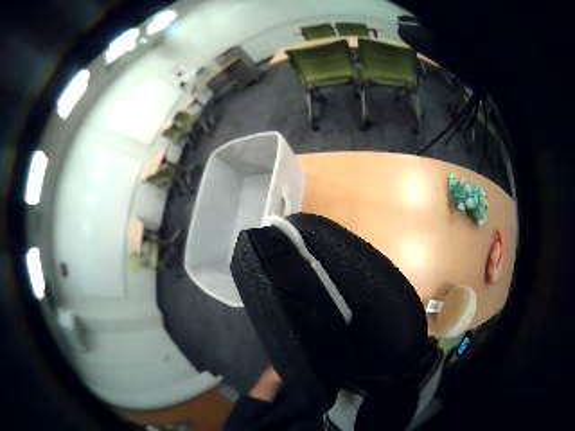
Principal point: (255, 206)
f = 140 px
What depth would a depth sensor at the camera report for the point at [317, 203] (cm)? Just the number. 35.7
the depth at the point at [333, 119] (cm)? Just the number. 116.3
Can you tell how far the point at [238, 214] is from the camera (cm)? Just the number. 45.6
Compute the depth of the point at [245, 110] in camera coordinates. [cm] Just the number. 200.3
The point at [229, 131] is how far from the camera (cm)? Just the number. 202.8
What's the range from the camera to the point at [345, 180] (cm)? Just the number. 33.1
